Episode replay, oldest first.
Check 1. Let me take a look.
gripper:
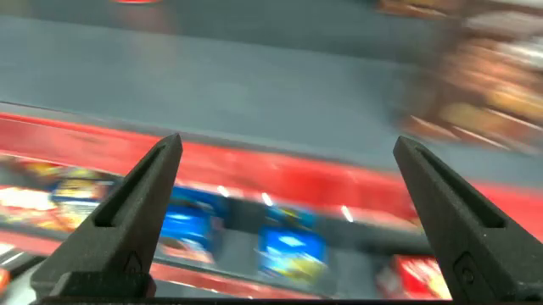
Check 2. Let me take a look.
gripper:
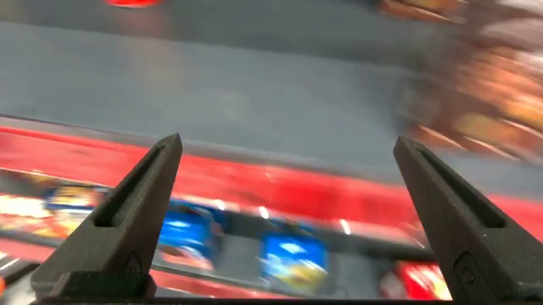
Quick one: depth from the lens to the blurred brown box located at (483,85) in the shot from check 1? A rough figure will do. 18 cm
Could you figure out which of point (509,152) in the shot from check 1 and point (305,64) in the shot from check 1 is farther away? point (305,64) in the shot from check 1
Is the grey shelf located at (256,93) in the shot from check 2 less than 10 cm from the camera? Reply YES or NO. NO
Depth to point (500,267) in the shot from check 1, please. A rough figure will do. 7 cm
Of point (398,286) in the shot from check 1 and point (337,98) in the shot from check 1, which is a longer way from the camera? point (398,286) in the shot from check 1
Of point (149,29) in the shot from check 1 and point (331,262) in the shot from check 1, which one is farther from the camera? point (331,262) in the shot from check 1
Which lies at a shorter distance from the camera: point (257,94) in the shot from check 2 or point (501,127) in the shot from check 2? point (501,127) in the shot from check 2
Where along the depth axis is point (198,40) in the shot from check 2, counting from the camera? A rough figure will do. 30 cm
